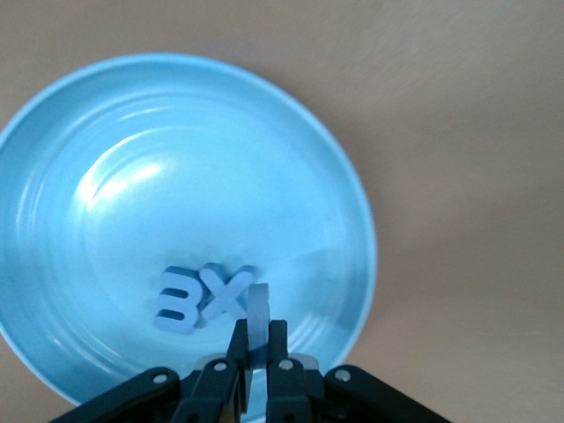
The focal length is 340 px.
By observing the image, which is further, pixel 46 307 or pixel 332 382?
pixel 46 307

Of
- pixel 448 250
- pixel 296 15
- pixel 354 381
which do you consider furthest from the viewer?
pixel 448 250

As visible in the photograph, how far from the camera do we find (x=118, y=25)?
0.18 meters

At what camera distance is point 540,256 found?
0.667 ft

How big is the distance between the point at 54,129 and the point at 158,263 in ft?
0.29

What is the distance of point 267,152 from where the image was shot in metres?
0.18

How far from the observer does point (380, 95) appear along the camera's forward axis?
18.6 centimetres

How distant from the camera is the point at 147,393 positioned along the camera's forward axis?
0.10 m

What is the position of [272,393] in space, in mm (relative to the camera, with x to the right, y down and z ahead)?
(-3, 51, 96)

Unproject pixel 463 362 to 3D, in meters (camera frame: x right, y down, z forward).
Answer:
(0.115, 0.097, 0.218)

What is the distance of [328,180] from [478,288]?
11.8 cm

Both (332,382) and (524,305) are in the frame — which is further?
(524,305)

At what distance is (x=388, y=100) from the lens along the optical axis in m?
0.19

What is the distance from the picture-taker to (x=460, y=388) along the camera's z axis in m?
0.22

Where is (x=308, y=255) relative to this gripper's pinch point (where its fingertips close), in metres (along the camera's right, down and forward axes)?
(0.025, -0.036, 0.031)

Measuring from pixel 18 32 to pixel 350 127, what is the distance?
0.19 metres

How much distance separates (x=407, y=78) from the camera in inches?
7.24

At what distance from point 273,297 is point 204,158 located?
9.0cm

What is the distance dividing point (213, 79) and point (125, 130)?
0.06 m

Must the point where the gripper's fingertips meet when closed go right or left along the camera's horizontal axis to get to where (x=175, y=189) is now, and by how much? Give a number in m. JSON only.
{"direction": "left", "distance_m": 0.050}

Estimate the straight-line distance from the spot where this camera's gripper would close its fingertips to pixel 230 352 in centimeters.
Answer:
3.7

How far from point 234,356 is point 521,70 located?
0.20 m

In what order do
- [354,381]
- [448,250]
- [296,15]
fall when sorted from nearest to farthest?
[354,381] → [296,15] → [448,250]

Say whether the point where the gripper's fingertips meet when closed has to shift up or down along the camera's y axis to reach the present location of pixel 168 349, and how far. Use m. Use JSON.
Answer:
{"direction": "down", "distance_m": 0.026}

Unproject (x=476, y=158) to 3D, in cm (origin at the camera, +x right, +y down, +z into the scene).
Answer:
(10.9, -3.1, 19.2)

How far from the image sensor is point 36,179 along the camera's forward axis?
178 millimetres

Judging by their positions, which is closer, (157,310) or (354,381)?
(354,381)
